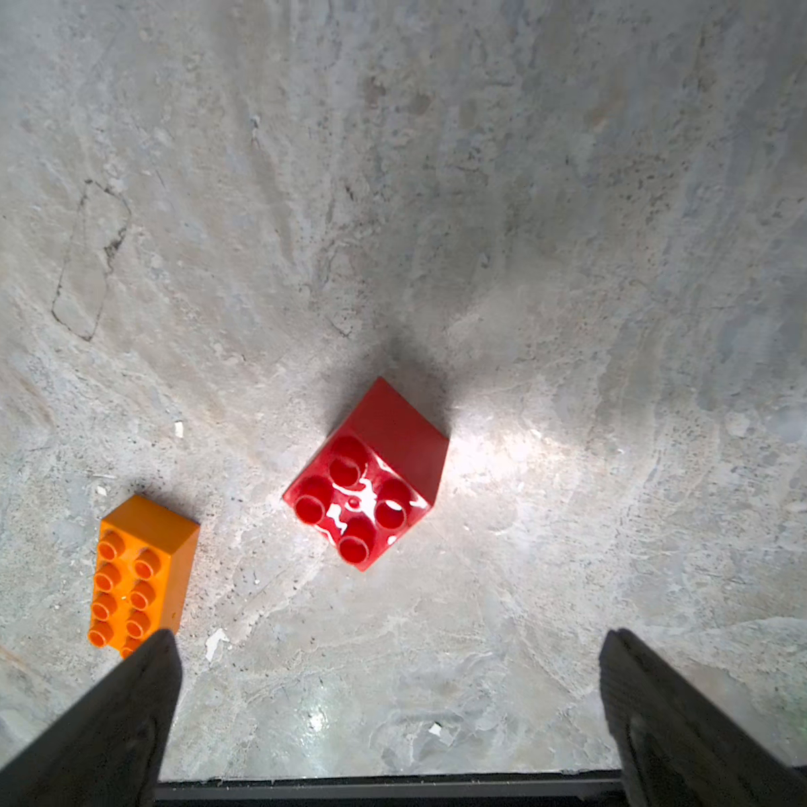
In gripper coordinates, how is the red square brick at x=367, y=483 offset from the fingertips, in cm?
left 0.6; up 1.1; forward 4.1
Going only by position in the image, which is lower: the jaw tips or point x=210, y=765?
point x=210, y=765
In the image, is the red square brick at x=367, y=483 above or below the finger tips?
above
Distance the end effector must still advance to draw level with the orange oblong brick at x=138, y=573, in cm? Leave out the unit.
7.0
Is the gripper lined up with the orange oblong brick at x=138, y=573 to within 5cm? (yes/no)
no
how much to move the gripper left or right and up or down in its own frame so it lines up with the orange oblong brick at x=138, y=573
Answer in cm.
left 10.0; down 5.2
